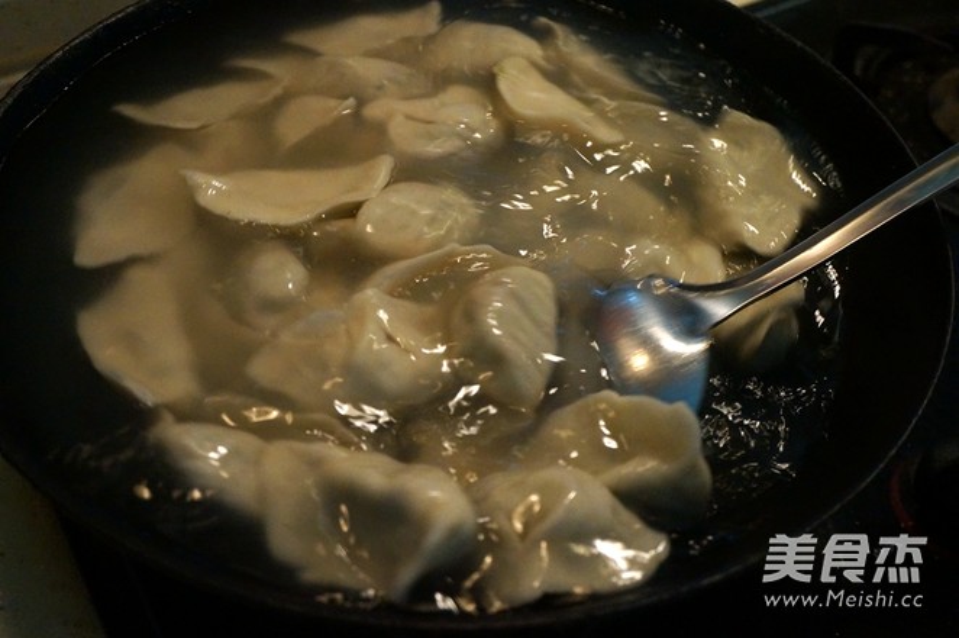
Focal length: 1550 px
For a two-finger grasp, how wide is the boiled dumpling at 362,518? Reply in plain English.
4.1 cm or so.
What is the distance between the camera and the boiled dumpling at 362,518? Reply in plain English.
Roughly 47.3 cm.
